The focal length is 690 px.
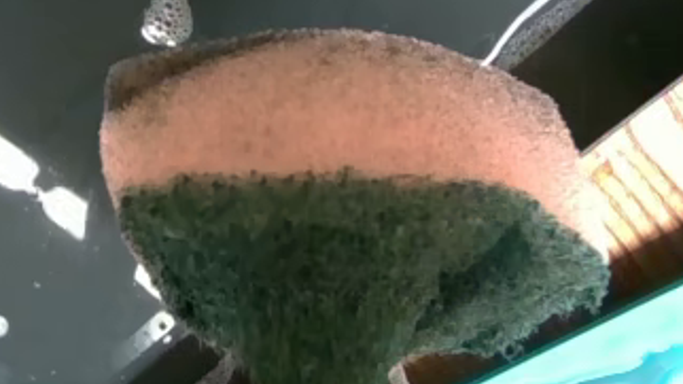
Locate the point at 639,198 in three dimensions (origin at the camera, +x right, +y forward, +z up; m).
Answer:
(0.085, 0.203, -0.001)

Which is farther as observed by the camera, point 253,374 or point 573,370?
point 573,370

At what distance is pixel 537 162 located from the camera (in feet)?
0.24

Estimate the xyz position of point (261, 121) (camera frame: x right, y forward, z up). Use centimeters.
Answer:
(-0.8, 6.6, 0.7)

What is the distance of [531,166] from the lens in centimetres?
7.3

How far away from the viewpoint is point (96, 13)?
15.7cm

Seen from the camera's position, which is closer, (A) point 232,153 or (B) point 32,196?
(A) point 232,153

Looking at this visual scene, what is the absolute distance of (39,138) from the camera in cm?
17.1

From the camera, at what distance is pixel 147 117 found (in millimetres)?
70

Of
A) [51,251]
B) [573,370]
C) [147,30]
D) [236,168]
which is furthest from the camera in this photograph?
[573,370]

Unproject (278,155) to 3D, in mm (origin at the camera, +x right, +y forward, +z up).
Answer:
(-6, 64, 3)

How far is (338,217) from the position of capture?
64 millimetres

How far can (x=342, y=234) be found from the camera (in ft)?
0.21

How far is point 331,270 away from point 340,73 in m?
0.02

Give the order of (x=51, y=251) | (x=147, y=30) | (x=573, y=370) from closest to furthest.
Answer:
(x=147, y=30) < (x=51, y=251) < (x=573, y=370)

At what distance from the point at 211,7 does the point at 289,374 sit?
0.11 metres

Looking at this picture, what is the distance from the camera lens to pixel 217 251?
2.60 inches

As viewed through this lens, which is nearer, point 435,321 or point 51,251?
point 435,321

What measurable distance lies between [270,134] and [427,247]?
1.9cm

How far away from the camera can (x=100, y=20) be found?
15.8 cm

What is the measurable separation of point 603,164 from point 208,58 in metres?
0.15
